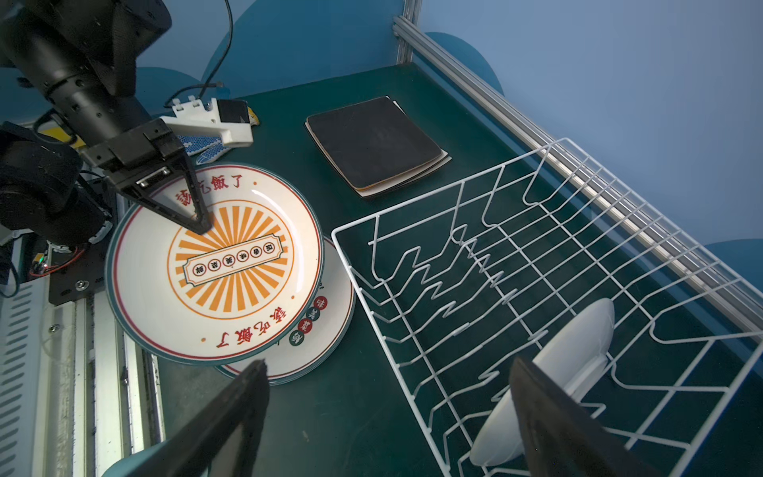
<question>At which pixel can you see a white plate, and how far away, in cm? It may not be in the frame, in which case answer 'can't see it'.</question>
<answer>x=578, y=359, 20.7 centimetres</answer>
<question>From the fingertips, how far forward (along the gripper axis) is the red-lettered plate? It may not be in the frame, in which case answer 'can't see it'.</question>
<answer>18.3 centimetres.</answer>
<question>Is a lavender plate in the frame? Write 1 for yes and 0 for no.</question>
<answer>0</answer>
